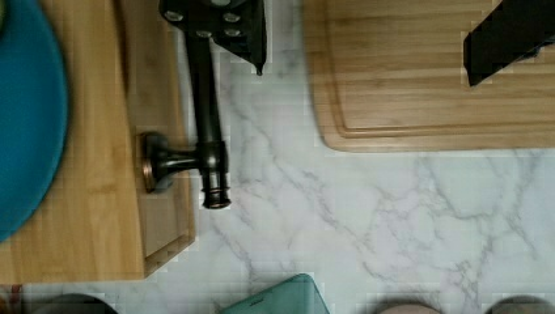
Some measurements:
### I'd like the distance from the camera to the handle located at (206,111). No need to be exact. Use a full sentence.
The handle located at (206,111) sits 0.33 m from the camera.

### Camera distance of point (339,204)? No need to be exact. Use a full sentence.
Point (339,204) is at a depth of 0.41 m.

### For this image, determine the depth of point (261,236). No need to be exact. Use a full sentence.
Point (261,236) appears at a camera distance of 0.42 m.

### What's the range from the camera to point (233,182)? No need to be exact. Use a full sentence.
The distance between the lens and point (233,182) is 0.42 m.

